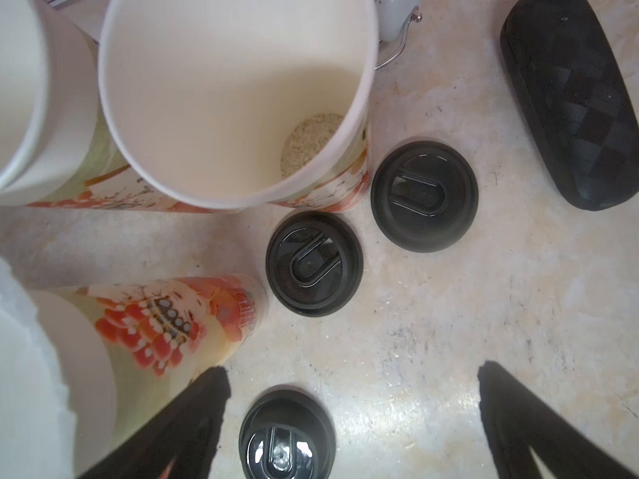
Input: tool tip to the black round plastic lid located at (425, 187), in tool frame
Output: About 6.1 centimeters right, 2.2 centimeters up and 15.3 centimeters forward.
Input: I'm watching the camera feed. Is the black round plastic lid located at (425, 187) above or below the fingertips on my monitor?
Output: In the 2D image, the black round plastic lid located at (425, 187) is above the fingertips.
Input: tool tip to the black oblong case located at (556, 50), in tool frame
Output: About 14.7 centimeters right, 11.3 centimeters up and 16.7 centimeters forward.
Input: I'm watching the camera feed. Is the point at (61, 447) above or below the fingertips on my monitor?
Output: In the 2D image, the point at (61, 447) is below the fingertips.
